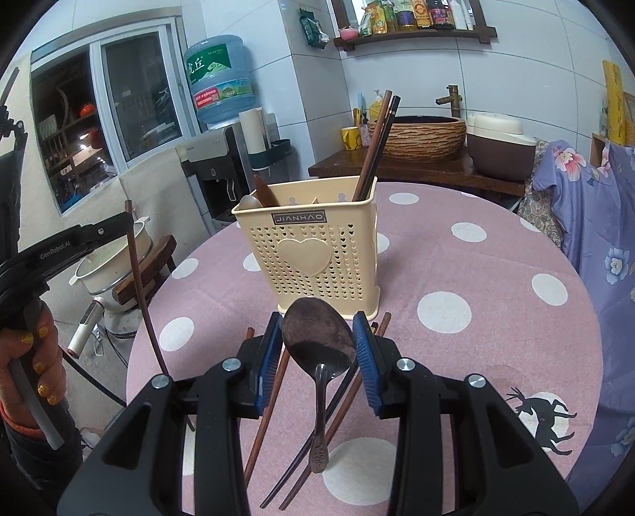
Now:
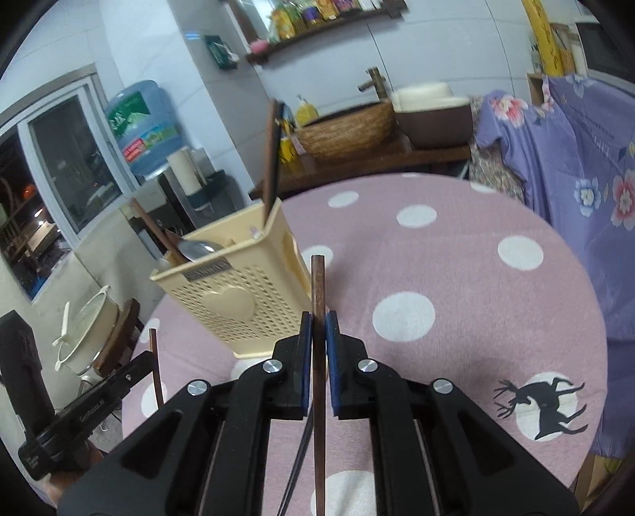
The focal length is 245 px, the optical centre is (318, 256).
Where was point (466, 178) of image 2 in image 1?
[515, 212]
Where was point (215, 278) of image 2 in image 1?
[303, 227]
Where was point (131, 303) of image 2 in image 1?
[169, 239]
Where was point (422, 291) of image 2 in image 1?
[463, 295]
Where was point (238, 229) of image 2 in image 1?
[327, 192]
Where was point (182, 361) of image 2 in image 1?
[218, 302]
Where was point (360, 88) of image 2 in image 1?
[437, 101]
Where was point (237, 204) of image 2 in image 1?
[293, 175]
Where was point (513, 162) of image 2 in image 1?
[560, 212]
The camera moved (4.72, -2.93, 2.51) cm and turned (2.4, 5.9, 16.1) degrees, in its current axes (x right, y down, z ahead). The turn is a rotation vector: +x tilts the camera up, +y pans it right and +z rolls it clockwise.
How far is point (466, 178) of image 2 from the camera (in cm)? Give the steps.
Same point in image 1: (515, 212)
Lens distortion: too large to triangulate
Estimated depth ≈ 61.1 cm
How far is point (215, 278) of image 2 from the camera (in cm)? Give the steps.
Same point in image 1: (303, 227)
Lens distortion: too large to triangulate
Estimated depth ≈ 19.6 cm
